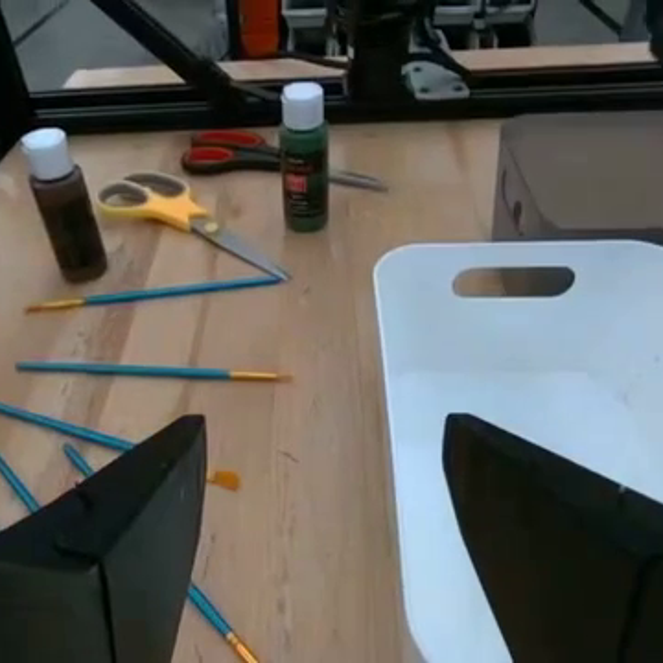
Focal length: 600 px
For my lab report, what is the width of the green bottle near 304,133? -> 3.4 cm
Width of the brown bottle near 63,199 please. -> 3.2 cm
how far the brown bottle near 63,199 from the green bottle near 304,133 -> 16.0 cm
I'm curious how long the brown bottle near 63,199 is. -> 10.1 cm
Give the depth of the green bottle near 304,133 relative to the camera. -> 38.7 cm
Find the distance between the brown bottle near 63,199 and the camera. -> 37.0 cm
